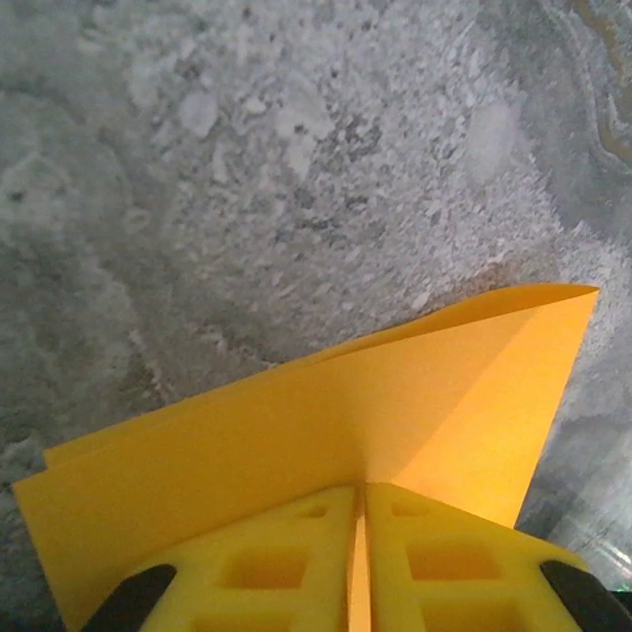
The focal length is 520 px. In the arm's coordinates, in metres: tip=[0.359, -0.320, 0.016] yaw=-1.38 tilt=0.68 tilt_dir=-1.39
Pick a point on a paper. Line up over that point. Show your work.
Paper: at (437, 404)
Where the gripper would land: (350, 508)
Error right in the image: about 0.017 m
Error up in the image: about 0.018 m
Image right, in the arm's axes = (cos(yaw), sin(yaw)) = (cos(-1.38), sin(-1.38)) = (0.190, -0.982)
Image up, in the arm's axes = (-sin(yaw), cos(yaw)) = (0.982, 0.190)
Move = error right * image right + error up * image up = 0.017 * (0.190, -0.982) + 0.018 * (0.982, 0.190) = (0.021, -0.013) m
Goal = tip + move = (0.359, -0.320) + (0.021, -0.013) = (0.380, -0.333) m
Length of the move = sqrt(0.021^2 + (-0.013)^2) = 0.025 m
Lined up before the move (within 0.02 m)? 0.025 >= 0.02, so no
